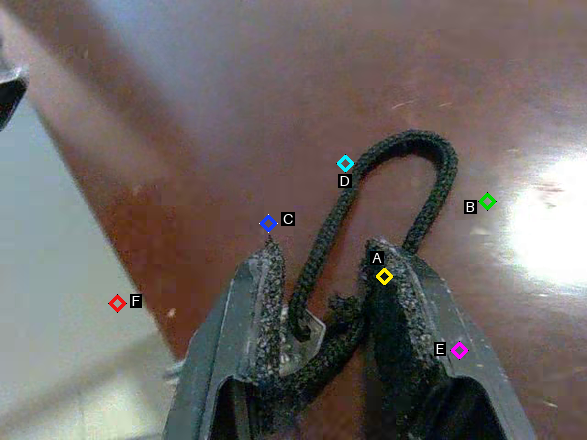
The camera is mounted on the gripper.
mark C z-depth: 12 centimetres
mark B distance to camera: 11 centimetres
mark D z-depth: 12 centimetres
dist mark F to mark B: 12 centimetres
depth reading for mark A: 9 centimetres
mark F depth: 12 centimetres
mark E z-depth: 6 centimetres
